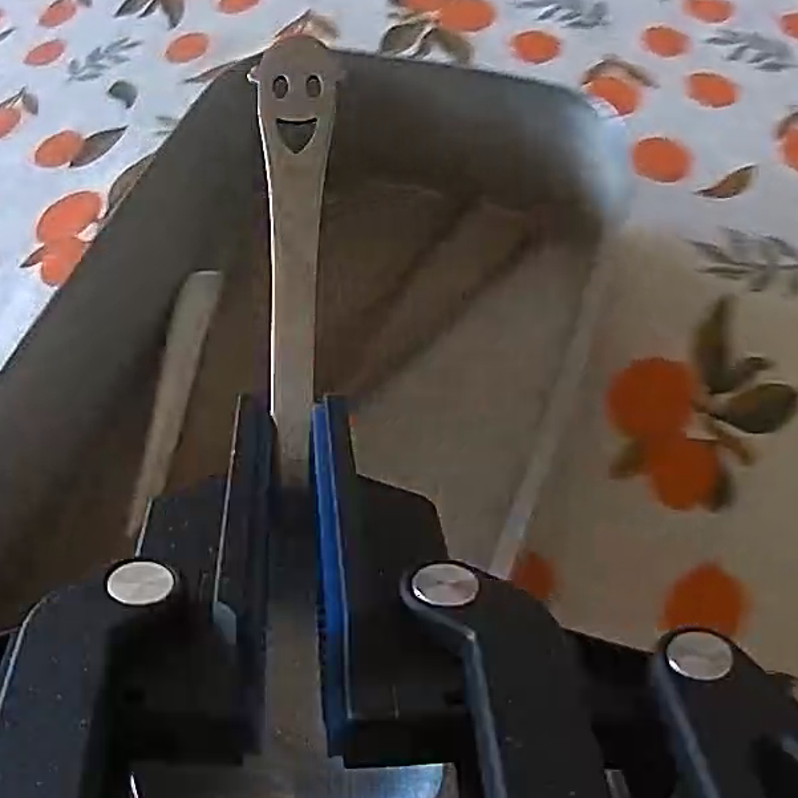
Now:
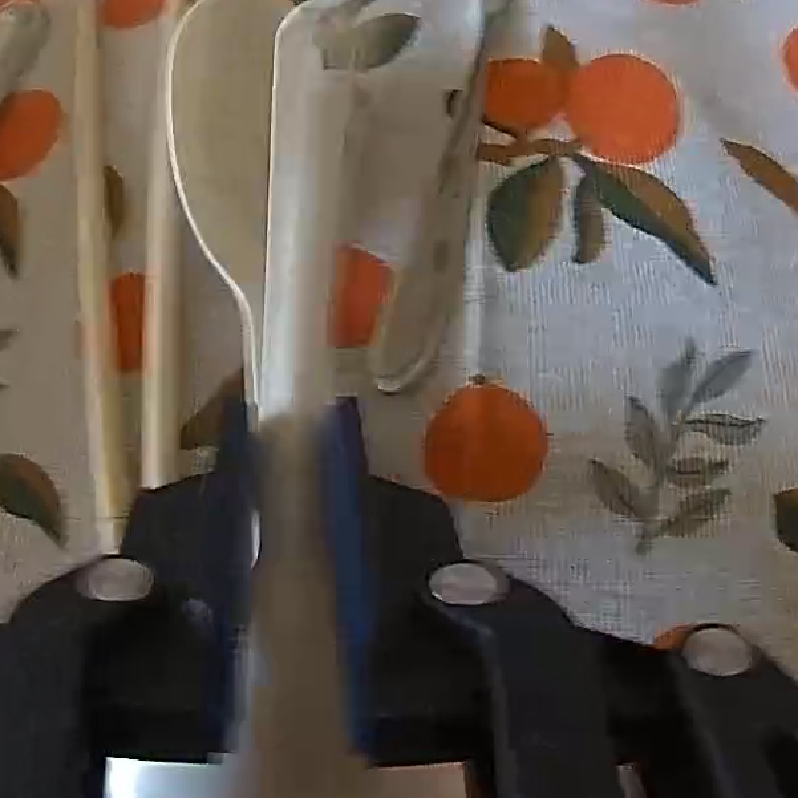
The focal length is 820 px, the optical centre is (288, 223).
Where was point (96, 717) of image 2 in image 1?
on the gripper
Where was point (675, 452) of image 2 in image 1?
out of view
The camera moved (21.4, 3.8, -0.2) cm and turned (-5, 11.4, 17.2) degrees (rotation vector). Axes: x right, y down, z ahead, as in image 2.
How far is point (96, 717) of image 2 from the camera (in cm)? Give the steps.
Same point in image 1: it moves with the camera, so can't triangulate
Depth by eye ≈ 6.2 cm
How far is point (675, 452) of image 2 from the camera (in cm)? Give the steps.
Same point in image 1: out of view, so can't triangulate
Depth by eye ≈ 11.9 cm
